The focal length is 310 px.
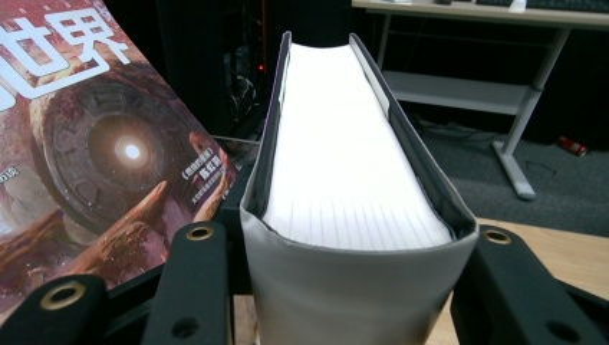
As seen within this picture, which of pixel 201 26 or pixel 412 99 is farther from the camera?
pixel 412 99

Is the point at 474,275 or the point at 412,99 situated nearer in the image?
the point at 474,275

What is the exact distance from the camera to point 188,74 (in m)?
1.323

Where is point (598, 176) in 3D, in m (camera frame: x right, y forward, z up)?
(1.500, 1.578, -0.020)

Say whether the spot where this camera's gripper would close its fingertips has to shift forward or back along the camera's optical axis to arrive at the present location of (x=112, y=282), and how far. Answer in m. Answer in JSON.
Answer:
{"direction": "forward", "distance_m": 0.053}

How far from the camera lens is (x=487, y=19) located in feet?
3.502

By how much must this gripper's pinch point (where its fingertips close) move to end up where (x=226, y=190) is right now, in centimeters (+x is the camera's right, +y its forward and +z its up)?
(-7.0, 13.6, -0.8)

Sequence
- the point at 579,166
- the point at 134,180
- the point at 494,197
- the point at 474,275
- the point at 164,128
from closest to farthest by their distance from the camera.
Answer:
the point at 474,275, the point at 134,180, the point at 164,128, the point at 494,197, the point at 579,166

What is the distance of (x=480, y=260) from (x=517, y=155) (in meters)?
1.997

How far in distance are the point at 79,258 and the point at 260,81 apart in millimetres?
1796

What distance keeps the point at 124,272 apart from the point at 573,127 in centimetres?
227.8

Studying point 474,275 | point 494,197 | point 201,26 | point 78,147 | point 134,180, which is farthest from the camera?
point 494,197

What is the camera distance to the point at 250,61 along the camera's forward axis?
5.837 ft

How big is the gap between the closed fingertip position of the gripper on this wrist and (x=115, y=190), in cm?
13.5

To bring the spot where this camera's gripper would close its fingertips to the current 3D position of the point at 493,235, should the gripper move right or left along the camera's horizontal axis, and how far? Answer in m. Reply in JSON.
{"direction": "right", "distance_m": 0.036}

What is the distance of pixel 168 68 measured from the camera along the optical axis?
46.95 inches

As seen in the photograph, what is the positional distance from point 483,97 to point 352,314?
5.902 feet

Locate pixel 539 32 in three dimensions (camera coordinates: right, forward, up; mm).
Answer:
(1072, 1408, 636)

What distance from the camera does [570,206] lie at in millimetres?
1380

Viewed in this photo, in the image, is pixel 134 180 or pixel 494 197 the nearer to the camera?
pixel 134 180

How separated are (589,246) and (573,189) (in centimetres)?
151.2

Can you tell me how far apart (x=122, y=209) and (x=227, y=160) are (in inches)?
3.72

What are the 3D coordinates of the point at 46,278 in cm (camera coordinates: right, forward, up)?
(-12.0, 14.5, -5.0)

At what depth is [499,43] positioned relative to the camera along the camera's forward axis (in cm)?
148.4

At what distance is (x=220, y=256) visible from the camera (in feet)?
0.213

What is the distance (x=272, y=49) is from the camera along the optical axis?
5.855 ft

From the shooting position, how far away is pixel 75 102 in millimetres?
176
